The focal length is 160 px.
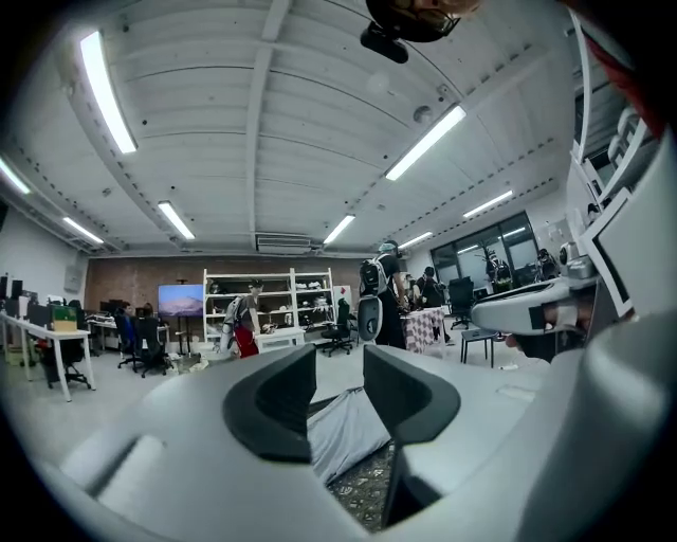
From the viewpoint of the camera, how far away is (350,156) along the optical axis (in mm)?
1913

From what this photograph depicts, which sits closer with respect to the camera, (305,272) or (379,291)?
(379,291)

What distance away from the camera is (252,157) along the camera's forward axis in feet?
4.996

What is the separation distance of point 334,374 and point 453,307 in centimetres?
367.8

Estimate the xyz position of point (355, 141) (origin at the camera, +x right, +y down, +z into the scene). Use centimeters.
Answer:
(24.2, -157.7, 168.3)

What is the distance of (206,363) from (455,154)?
17.427 feet

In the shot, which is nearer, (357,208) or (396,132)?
(396,132)

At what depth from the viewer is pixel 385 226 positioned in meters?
4.045

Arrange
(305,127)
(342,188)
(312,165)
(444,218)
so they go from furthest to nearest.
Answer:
1. (444,218)
2. (342,188)
3. (312,165)
4. (305,127)

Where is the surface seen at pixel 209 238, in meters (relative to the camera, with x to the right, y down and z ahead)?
(-3.211, -0.710, 3.372)

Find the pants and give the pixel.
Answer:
(344,434)

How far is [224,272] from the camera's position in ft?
11.652

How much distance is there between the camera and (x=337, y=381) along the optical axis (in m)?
1.943

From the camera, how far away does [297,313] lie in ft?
12.229

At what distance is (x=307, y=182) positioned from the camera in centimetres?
234.8

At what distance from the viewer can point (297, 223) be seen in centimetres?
354.4

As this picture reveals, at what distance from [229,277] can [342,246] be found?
330.5 cm

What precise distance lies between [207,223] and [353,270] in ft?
13.748
